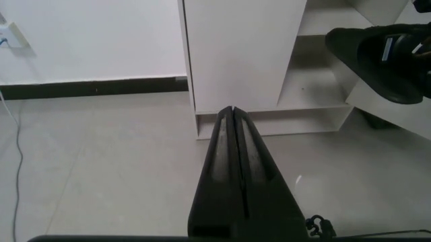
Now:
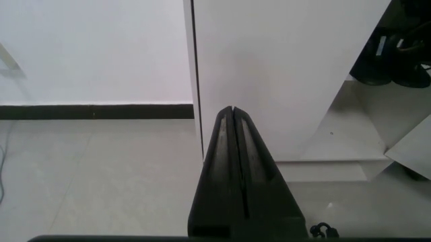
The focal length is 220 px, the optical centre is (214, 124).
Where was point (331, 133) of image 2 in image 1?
[301, 88]
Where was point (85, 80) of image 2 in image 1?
[89, 57]
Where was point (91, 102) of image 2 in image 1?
[94, 78]
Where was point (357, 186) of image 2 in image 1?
[327, 136]
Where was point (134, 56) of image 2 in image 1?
[132, 32]
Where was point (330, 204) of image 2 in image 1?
[305, 150]
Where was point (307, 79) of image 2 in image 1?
[270, 29]
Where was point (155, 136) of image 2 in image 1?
[153, 106]
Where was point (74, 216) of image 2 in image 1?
[87, 171]
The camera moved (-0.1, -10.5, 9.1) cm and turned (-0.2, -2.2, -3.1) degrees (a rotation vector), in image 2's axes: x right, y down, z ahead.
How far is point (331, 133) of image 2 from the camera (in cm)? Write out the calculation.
Match in image 1: (301, 88)
Lens distortion: small
Without the rotation = (301, 88) rotated by (0.2, 2.2, 3.1) degrees = (313, 92)
Disparity in y = 92 - 133 = -41 px
Pixels from centre = 92 - 124 = -32 px
Depth = (focal length * move down - pixels from centre * move ahead) / disparity = (220 * (-10.5) - (-32) * 9.1) / (-41) = (-2310 - (-291.2)) / (-41) = -2018.8 / (-41) = 49.2 cm
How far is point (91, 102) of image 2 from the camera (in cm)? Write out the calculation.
Match in image 1: (94, 78)
Lens distortion: small
Without the rotation = (94, 78) rotated by (0.2, 2.2, 3.1) degrees = (107, 72)
Disparity in y = 72 - 102 = -30 px
Pixels from centre = 72 - 124 = -52 px
Depth = (focal length * move down - pixels from centre * move ahead) / disparity = (220 * (-10.5) - (-52) * 9.1) / (-30) = (-2310 - (-473.2)) / (-30) = -1836.8 / (-30) = 61.2 cm
